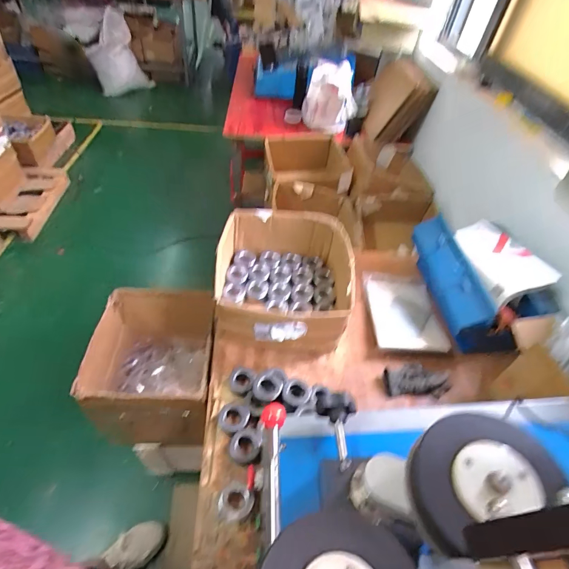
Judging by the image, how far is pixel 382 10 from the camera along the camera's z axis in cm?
186.8

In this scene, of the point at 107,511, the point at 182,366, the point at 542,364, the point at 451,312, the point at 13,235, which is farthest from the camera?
the point at 13,235

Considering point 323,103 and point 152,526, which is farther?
point 323,103

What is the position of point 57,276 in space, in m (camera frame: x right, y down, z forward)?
(-1.176, -0.043, 1.806)

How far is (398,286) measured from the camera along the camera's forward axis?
1.063 metres

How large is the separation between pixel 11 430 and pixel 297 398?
1201mm

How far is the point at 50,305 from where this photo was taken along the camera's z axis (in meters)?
1.672

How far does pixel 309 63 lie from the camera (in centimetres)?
165.7

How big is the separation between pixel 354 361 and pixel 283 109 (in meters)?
1.477

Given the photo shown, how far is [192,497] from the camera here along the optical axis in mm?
1576

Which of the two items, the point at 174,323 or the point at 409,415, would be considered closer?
the point at 409,415

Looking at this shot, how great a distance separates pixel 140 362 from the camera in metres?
1.039

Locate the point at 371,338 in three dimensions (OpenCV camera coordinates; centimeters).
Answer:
(24.5, 15.1, 98.6)

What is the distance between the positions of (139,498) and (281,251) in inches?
43.36

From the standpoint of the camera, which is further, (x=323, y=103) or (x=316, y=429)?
(x=323, y=103)

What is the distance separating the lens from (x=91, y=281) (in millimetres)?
1846

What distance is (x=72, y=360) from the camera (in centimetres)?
148.0

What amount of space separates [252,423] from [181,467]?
22.96 inches

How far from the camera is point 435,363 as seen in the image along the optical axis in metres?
0.932

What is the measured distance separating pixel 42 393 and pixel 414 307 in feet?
4.620

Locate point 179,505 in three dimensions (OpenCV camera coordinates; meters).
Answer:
(-0.462, 0.979, 1.551)

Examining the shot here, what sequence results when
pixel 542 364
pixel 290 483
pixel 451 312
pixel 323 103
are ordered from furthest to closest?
pixel 323 103 → pixel 451 312 → pixel 542 364 → pixel 290 483

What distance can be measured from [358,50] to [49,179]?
6.228ft
